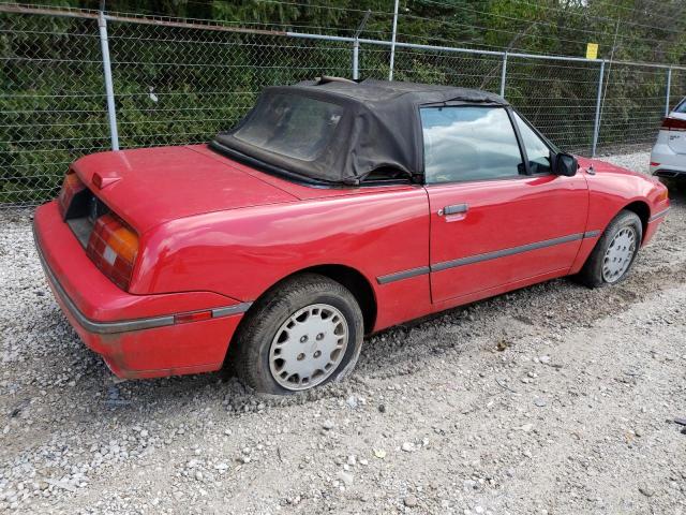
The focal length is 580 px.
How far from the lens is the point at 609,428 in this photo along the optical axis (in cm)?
301

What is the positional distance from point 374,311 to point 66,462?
1.70 m

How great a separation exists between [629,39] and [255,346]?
1313 cm

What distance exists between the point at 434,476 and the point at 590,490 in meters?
0.69

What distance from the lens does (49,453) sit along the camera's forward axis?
2631 millimetres

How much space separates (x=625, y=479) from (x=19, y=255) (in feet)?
15.6

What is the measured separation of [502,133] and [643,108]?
11325 mm

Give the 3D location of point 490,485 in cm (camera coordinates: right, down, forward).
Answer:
(66, 102, 259)

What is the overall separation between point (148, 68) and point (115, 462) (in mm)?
5301

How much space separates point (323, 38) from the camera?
675cm

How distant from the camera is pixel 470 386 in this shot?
334 cm

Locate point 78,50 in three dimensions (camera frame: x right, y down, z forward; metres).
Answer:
(-2.90, -2.27, 6.38)

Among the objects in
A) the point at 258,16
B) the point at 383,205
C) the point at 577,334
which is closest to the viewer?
the point at 383,205

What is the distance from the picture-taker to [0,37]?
5.74 meters

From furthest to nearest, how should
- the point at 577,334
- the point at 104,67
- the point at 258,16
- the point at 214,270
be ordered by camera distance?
the point at 258,16, the point at 104,67, the point at 577,334, the point at 214,270

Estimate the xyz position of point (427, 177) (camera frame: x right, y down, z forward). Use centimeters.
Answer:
(49, -46, 337)

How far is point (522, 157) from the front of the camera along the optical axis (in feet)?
12.8

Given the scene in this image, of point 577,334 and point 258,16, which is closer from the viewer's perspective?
point 577,334

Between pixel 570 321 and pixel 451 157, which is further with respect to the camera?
pixel 570 321

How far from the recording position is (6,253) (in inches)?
196

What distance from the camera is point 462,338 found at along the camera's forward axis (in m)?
3.88

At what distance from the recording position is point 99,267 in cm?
275

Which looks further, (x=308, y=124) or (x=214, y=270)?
(x=308, y=124)
